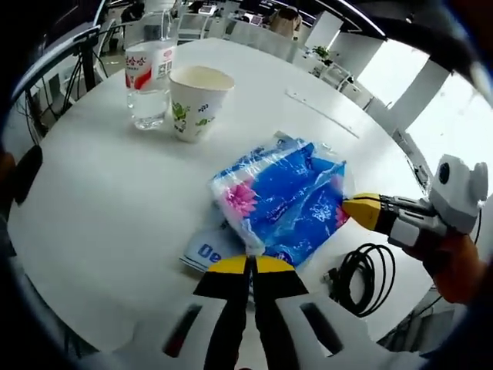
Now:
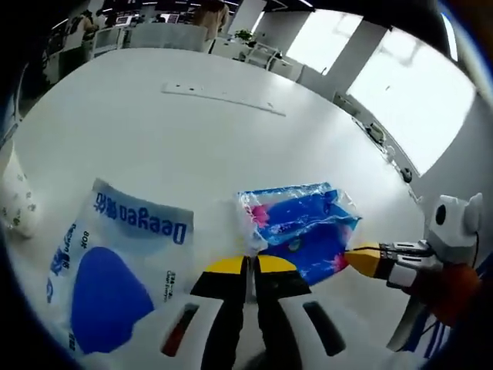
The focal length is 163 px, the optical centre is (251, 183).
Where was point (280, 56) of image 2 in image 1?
[351, 80]
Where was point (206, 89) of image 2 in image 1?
[312, 103]
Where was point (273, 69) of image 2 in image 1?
[343, 92]
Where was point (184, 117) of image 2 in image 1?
[307, 119]
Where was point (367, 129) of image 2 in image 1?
[416, 169]
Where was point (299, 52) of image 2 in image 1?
[369, 80]
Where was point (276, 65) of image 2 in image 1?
[347, 89]
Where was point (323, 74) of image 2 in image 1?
[388, 108]
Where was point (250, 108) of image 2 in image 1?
[339, 126]
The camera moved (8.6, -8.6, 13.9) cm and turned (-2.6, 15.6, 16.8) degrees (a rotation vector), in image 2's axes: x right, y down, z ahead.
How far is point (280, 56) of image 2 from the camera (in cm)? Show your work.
In image 1: (351, 80)
Lens distortion: too large to triangulate
Depth by eye ~ 248.6 cm
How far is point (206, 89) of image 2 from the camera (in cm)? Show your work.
In image 1: (312, 103)
Lens distortion: too large to triangulate
Depth by eye ~ 30.8 cm
